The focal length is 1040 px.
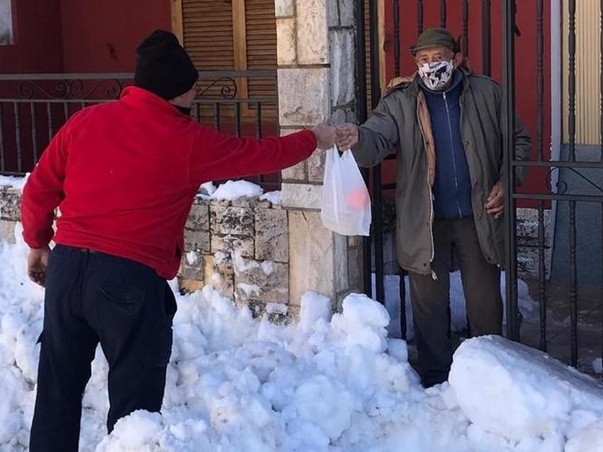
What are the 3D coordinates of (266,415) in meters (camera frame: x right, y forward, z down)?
(-0.16, 4.60, 0.84)

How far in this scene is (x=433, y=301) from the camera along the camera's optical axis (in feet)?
18.0

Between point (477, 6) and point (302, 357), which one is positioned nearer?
point (302, 357)

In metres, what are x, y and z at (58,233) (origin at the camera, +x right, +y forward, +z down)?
(-1.04, 4.42, 0.03)

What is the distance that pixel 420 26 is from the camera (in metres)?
5.40

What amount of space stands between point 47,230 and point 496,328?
93.8 inches

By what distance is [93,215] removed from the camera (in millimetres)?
4285

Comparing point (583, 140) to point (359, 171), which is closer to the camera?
point (359, 171)

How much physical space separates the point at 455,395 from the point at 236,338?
1.58 meters

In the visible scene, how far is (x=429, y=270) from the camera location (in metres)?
5.34

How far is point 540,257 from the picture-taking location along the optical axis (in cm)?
525

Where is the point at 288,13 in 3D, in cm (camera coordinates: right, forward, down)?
(-7, 557, -114)

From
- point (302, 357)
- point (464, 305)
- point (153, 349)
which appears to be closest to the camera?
point (153, 349)

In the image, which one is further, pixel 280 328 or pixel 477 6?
pixel 477 6

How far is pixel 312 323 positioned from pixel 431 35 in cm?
166

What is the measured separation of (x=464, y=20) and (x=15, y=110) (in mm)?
3537

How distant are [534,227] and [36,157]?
3664 millimetres

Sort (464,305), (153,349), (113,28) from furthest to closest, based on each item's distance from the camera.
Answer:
(113,28), (464,305), (153,349)

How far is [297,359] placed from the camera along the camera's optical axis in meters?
5.24

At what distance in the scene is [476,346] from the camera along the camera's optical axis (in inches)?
186

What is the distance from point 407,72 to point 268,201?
8.84 feet

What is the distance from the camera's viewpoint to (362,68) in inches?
224

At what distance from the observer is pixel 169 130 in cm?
421
